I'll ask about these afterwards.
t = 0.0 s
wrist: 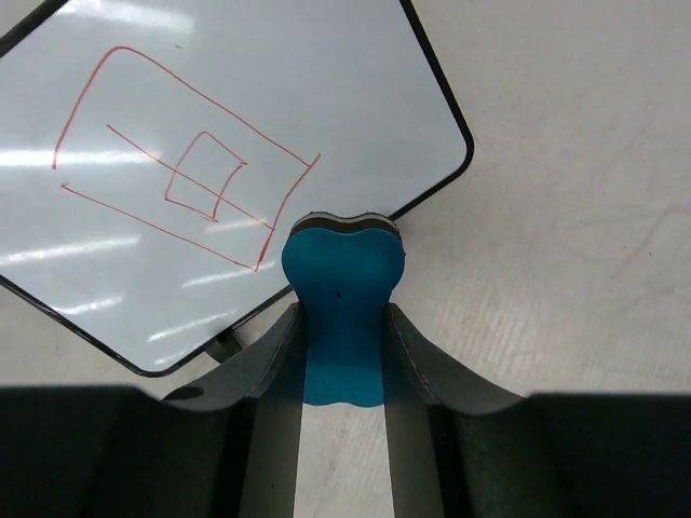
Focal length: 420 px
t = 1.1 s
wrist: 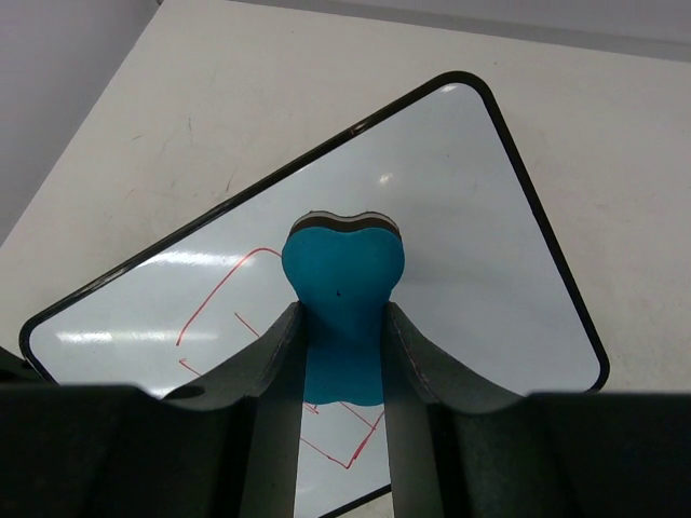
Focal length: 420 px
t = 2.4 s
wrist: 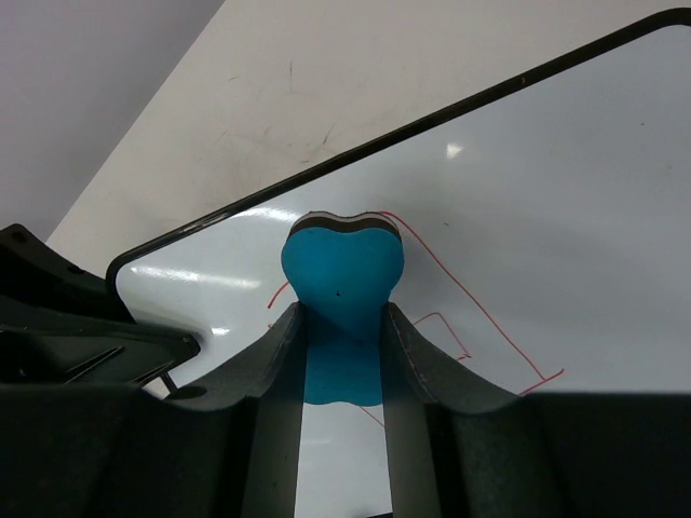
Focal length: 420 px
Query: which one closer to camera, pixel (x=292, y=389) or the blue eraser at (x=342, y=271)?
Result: Pixel (x=292, y=389).
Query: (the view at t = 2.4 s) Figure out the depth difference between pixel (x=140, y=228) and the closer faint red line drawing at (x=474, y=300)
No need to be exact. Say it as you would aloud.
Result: Twenty-five centimetres.
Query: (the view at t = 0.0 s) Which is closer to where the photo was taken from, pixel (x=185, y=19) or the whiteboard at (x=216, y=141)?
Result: Pixel (x=185, y=19).
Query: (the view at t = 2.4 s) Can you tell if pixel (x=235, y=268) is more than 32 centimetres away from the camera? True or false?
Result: False.
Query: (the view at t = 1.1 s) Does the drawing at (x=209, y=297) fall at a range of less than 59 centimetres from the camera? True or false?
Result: True.
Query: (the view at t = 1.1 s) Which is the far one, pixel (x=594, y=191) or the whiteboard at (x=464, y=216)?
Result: Pixel (x=594, y=191).
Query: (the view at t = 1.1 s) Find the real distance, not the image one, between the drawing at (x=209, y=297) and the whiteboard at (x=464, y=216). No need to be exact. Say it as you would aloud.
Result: Fifteen centimetres.
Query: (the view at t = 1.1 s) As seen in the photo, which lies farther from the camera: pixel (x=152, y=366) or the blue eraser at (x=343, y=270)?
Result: Pixel (x=152, y=366).
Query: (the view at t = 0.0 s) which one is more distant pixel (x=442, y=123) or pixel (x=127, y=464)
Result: Pixel (x=442, y=123).
